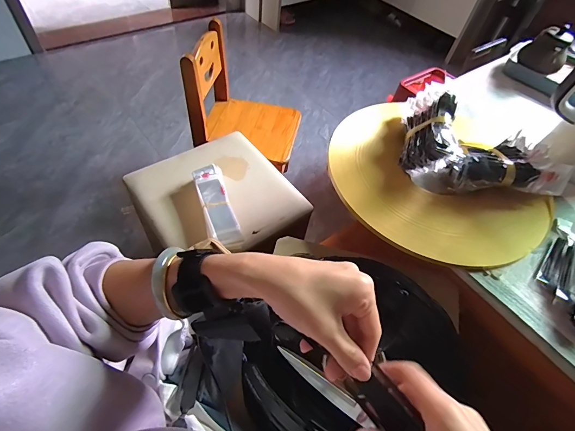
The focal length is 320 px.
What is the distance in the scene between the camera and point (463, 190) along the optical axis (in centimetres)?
55.0

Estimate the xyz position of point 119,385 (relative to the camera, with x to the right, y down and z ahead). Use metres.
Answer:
(-0.142, 0.144, 0.271)

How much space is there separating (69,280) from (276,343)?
0.859 ft

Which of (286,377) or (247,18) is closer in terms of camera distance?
(286,377)

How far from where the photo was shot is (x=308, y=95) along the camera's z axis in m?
1.693

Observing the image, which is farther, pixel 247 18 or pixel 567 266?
pixel 247 18

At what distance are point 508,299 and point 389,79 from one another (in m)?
1.650

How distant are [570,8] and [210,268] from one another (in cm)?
176.9

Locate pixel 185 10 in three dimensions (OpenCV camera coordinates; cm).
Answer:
(-65.6, -131.5, 206.6)

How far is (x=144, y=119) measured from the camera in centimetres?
142.8

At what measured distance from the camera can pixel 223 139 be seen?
853 millimetres

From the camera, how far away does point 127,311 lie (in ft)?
0.904

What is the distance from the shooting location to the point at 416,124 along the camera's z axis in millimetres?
592

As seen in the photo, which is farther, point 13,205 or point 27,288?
point 13,205

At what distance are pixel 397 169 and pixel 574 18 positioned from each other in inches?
54.45

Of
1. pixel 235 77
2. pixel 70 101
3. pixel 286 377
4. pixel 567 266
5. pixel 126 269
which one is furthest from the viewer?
pixel 235 77

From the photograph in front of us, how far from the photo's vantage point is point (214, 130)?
1014 millimetres

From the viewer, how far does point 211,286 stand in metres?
0.255

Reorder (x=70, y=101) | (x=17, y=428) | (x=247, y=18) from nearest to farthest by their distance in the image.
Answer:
1. (x=17, y=428)
2. (x=70, y=101)
3. (x=247, y=18)

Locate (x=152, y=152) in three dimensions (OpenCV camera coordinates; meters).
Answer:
(-0.571, -0.268, 1.361)

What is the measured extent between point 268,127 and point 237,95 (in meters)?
0.689

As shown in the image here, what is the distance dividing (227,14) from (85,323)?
8.149ft

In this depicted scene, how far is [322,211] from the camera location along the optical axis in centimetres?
118.9
